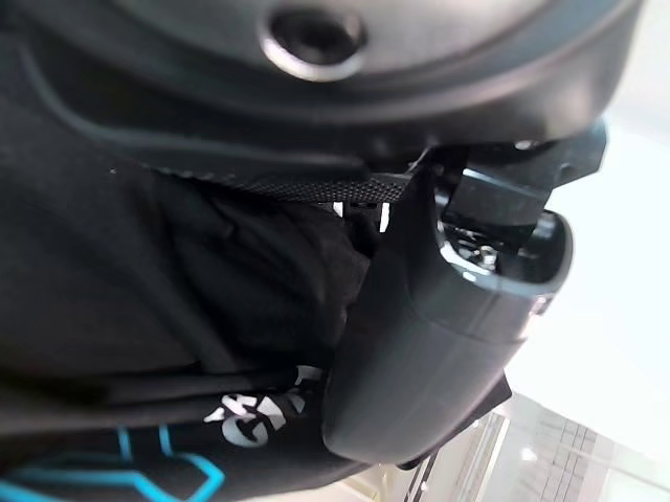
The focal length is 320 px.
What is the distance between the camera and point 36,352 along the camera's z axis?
8.5 centimetres

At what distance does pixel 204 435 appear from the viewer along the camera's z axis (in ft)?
0.300

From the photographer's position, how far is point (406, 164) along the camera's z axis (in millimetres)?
66

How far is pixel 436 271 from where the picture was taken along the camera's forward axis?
6.1 centimetres

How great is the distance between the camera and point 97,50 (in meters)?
0.046

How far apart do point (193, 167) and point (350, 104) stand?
0.038 meters

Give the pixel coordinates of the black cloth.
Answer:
(178, 315)

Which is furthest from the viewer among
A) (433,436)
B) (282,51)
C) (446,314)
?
(433,436)

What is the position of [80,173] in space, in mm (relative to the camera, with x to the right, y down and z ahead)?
(-69, -23, 81)

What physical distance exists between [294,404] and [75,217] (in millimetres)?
81

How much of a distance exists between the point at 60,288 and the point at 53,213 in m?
0.020

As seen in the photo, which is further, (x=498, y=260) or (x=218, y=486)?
(x=218, y=486)

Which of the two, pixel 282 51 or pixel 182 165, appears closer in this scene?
pixel 282 51

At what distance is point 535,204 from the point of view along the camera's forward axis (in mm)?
61

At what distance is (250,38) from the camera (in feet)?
0.138

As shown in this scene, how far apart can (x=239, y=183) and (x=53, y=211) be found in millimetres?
49

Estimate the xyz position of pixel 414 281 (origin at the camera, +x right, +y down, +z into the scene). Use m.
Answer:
(0.013, 0.004, 0.066)

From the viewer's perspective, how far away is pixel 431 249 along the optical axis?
2.42 inches
